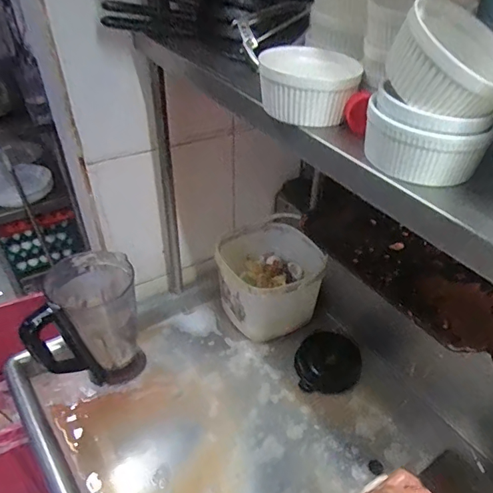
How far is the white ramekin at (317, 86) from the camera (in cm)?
48.7
